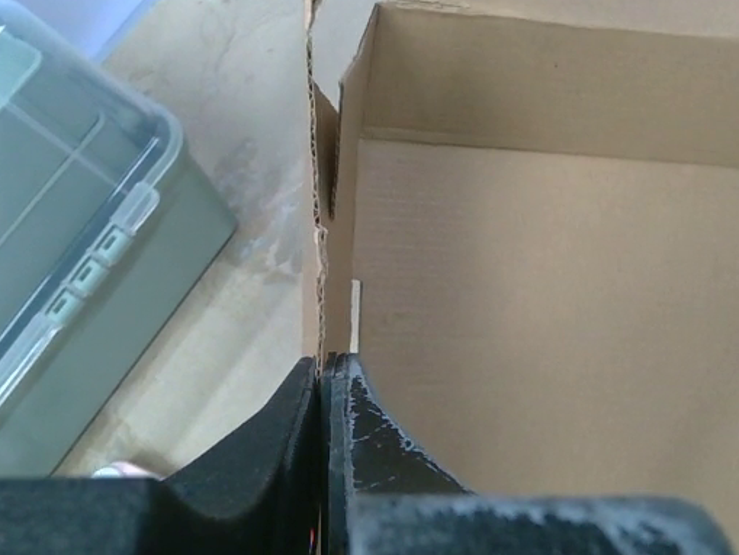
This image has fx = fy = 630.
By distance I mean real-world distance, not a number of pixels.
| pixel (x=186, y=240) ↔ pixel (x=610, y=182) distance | 24.8 centimeters |
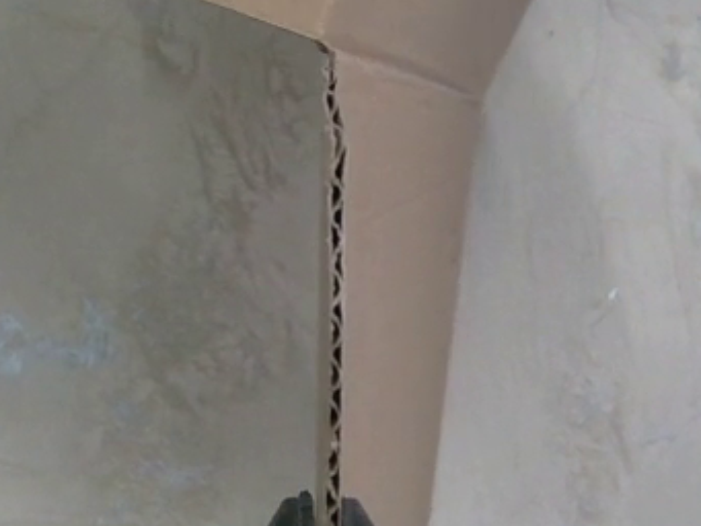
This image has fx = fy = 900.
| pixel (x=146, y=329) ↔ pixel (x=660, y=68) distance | 32.0 centimeters |
